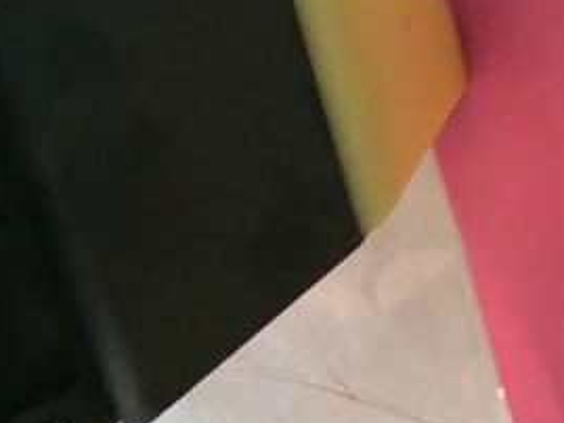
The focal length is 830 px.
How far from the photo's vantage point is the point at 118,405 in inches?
3.84

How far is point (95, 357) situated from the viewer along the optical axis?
9.7 cm

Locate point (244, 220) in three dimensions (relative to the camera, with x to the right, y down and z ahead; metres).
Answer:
(-0.004, 0.001, 0.095)

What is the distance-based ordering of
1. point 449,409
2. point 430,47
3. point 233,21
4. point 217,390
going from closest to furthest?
point 233,21 < point 430,47 < point 449,409 < point 217,390

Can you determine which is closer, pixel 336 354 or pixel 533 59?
pixel 533 59

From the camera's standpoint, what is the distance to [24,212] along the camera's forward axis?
97 mm

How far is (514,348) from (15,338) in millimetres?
73

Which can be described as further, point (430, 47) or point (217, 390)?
point (217, 390)

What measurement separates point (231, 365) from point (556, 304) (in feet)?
0.290

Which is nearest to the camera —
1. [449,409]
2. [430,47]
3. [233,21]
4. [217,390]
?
[233,21]

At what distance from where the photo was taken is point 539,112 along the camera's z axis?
116 millimetres

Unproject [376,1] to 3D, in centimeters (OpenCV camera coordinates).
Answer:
(1.2, -2.6, 10.3)

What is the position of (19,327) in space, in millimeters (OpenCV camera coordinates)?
(-30, 13, 100)

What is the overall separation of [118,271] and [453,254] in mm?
63

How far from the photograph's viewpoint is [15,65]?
0.290 ft

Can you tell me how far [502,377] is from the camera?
0.131 metres

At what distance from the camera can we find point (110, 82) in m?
0.090

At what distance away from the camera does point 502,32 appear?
11.9cm

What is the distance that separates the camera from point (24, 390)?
0.331 ft

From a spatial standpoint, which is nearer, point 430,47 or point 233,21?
point 233,21

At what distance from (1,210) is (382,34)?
4.9 cm

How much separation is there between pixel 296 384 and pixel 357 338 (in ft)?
0.075
